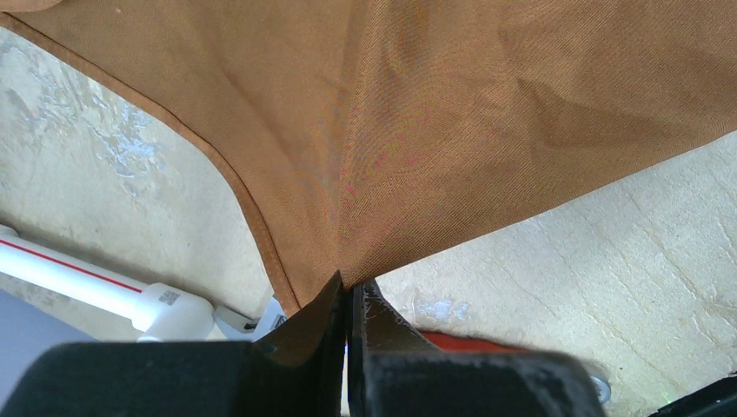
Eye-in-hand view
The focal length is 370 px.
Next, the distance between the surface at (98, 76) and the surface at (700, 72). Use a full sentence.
Between the surface at (98, 76) and the surface at (700, 72), the distance is 0.272 m.
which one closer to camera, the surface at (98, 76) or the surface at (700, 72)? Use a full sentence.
Of the surface at (98, 76) and the surface at (700, 72), the one in front from the camera's view is the surface at (700, 72).
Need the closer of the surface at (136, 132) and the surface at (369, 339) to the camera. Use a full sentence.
Between the surface at (136, 132) and the surface at (369, 339), the one that comes first in depth is the surface at (369, 339).
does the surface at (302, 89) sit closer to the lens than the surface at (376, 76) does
No.
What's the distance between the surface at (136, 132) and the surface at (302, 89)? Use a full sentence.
The straight-line distance between the surface at (136, 132) and the surface at (302, 89) is 0.111 m.
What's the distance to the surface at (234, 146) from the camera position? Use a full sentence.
The surface at (234, 146) has a depth from the camera of 0.197 m.
